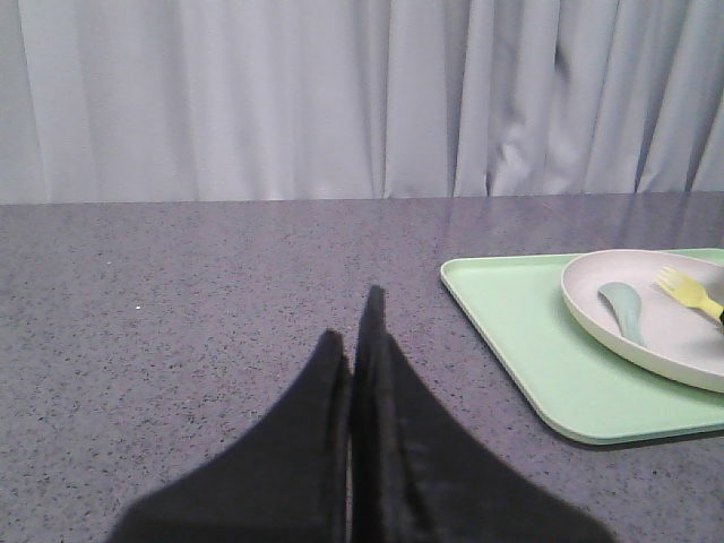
I'd like the distance from the camera to the spot at pixel (x=53, y=402). Answer in inches. Answer: About 15.0 in.
In this picture, how far from the camera is the spot at pixel (x=225, y=240) (inches)? Answer: Depth: 25.3 in.
Which is further into the scene, the spot at pixel (x=58, y=341) or the spot at pixel (x=109, y=206)? Answer: The spot at pixel (x=109, y=206).
In this picture, how far from the camera is the spot at pixel (x=165, y=134) (inches)? Answer: It's 28.1 in away.
camera distance: the spot at pixel (x=446, y=112) less than the spot at pixel (x=51, y=217)? Answer: Nope
What's the length of the vector from the spot at pixel (x=109, y=206) to the spot at pixel (x=446, y=112) (inches)? Answer: I'd say 18.5 in.
